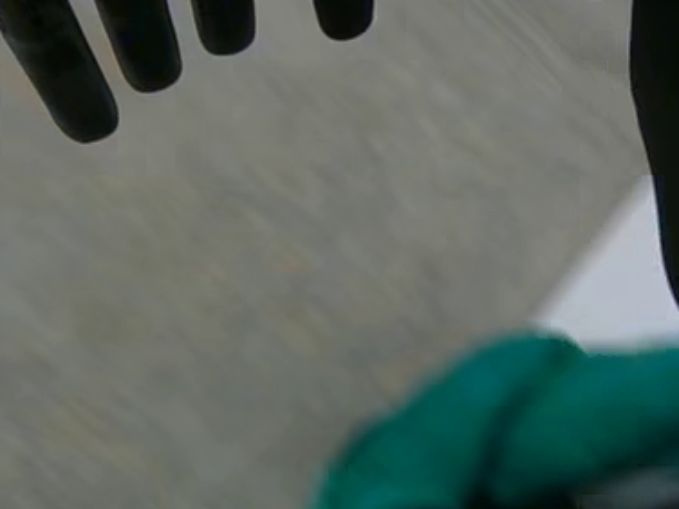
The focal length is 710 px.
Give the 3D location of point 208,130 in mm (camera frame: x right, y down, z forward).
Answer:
(-98, -93, 537)

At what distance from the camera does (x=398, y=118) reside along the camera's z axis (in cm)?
56.5

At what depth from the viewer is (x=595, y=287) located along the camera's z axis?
547 millimetres

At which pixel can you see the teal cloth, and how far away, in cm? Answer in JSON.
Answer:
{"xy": [548, 425], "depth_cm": 34.7}

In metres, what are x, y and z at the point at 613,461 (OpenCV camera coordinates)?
(0.126, 0.096, 0.323)

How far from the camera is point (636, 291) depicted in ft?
1.612

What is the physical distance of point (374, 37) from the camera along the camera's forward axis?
22.10 inches

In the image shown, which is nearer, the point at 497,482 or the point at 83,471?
the point at 497,482

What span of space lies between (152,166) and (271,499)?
10.62 inches

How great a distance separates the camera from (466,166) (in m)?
0.577

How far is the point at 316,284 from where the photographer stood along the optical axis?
1.814ft

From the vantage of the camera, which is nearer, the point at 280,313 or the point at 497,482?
the point at 497,482

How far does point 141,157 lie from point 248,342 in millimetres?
159

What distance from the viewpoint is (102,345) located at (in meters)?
0.522

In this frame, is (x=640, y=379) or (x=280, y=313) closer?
(x=640, y=379)

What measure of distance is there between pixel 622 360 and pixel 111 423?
0.366 metres

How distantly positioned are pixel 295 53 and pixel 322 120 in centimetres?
5.5

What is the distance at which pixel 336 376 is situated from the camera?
556mm
